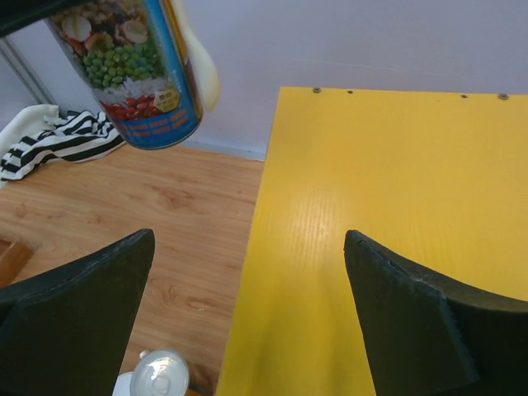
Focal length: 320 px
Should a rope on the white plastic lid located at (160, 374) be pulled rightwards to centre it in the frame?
Yes
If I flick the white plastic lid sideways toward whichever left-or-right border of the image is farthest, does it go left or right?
Right
